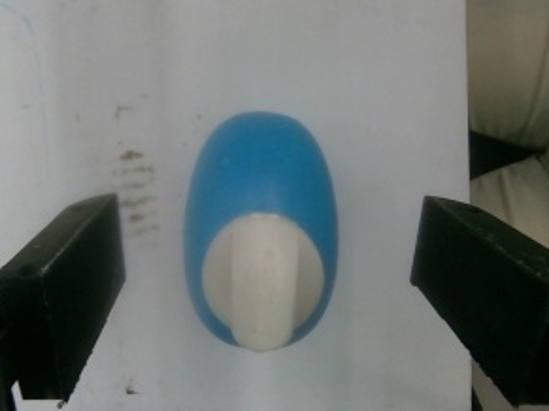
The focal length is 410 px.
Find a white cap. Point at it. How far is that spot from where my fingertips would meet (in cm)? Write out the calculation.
Where the fingertips would meet: at (263, 233), depth ≈ 11.4 cm
White cap: at (263, 264), depth ≈ 10.1 cm
Forward = object depth - fingertip depth = 10.1 - 11.4 = -1.3 cm
Right of the fingertips ≈ -0.1 cm
Down from the fingertips ≈ 0.7 cm
Distance = √(forward² + right² + down²) = √((-1.3)² + (-0.1)² + 0.7²) = 1.5 cm
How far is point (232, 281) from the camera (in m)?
0.104
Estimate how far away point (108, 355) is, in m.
0.311
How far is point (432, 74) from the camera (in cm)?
28.0
